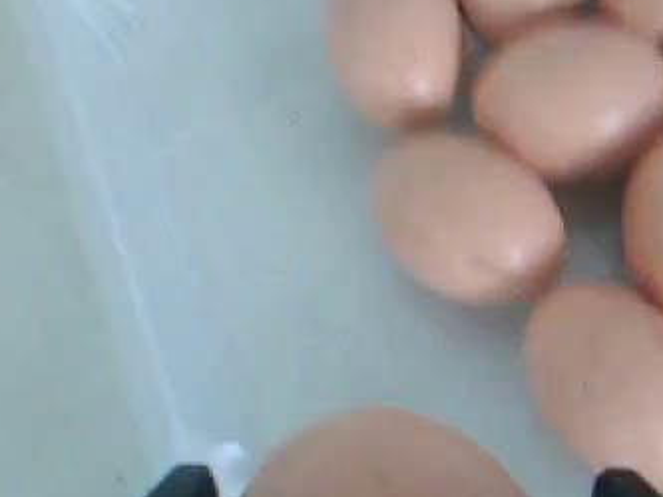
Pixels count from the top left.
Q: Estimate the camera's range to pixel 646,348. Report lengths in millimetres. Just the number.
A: 238
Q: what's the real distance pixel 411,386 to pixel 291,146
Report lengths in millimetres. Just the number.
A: 92
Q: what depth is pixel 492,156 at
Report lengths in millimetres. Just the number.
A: 264
